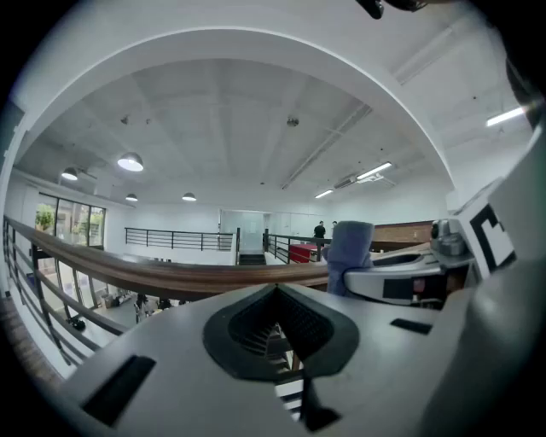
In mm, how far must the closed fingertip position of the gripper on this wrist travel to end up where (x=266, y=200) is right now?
6828

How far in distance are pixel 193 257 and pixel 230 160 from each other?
16.042 ft

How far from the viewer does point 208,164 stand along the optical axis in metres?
4.616

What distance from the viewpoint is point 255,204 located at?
6719 mm

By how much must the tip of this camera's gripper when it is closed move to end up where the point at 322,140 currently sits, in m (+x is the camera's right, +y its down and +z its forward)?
(1.325, -2.355, 3.135)

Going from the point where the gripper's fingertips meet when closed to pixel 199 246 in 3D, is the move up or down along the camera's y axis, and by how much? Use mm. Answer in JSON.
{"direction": "down", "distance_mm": 1254}

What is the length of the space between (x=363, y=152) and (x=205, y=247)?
767.4cm

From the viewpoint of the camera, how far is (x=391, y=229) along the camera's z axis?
3.924 m

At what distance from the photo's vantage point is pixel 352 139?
9.133ft

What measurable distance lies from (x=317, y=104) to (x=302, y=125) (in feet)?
2.257

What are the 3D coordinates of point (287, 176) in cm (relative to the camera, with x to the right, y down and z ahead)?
(53.2, -204.8, 577.8)

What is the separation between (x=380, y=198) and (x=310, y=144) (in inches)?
140.20

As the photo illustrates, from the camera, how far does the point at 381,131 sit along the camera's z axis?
220.8 centimetres

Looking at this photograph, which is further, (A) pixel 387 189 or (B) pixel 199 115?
(A) pixel 387 189

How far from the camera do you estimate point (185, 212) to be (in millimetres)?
5843

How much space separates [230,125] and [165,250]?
6444 millimetres

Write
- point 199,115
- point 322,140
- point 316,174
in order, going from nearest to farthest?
point 199,115 → point 322,140 → point 316,174

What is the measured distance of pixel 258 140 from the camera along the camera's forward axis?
135.38 inches

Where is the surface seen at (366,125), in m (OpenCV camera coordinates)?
(2.098, -2.210, 2.208)

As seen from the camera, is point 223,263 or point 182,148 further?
point 223,263

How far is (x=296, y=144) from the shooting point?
3577mm

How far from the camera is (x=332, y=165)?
13.802ft

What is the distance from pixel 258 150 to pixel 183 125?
7.649 feet

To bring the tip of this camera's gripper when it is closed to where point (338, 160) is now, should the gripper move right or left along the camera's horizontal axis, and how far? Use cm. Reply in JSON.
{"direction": "right", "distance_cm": 210.4}

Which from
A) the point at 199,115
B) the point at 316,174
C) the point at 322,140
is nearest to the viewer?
the point at 199,115

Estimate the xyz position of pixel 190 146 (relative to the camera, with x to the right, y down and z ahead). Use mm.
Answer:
(-2728, -2387, 3380)

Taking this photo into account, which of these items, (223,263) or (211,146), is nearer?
(211,146)
